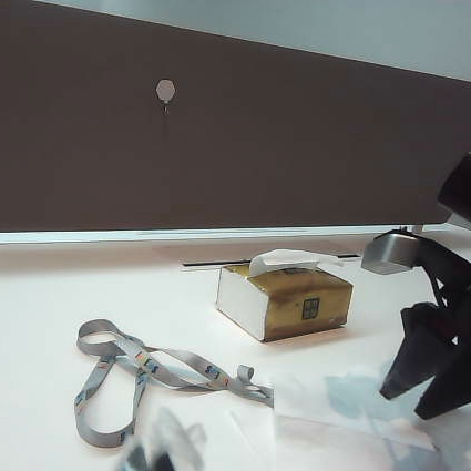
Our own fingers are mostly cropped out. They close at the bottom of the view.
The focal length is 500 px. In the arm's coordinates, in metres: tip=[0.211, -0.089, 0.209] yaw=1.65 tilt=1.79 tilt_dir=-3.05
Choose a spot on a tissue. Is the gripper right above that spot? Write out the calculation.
Tissue: at (331, 405)
Spot straight below the gripper: below the image
Gap right in the image: about 0.146 m
Gap up in the image: about 0.330 m
Image right, in the arm's axes = (cos(yaw), sin(yaw)) = (cos(1.65), sin(1.65)) = (-0.079, 0.997)
Image up, in the arm's axes = (-sin(yaw), cos(yaw)) = (-0.997, -0.079)
Move = gap right * image right + gap up * image up = 0.146 * (-0.079, 0.997) + 0.330 * (-0.997, -0.079) = (-0.341, 0.119) m
Goal = tip + move = (0.211, -0.089) + (-0.341, 0.119) = (-0.130, 0.030) m
Distance to move = sqrt((-0.341)^2 + 0.119^2) = 0.361 m
Lined up (within 0.02 m)? 0.361 >= 0.02, so no
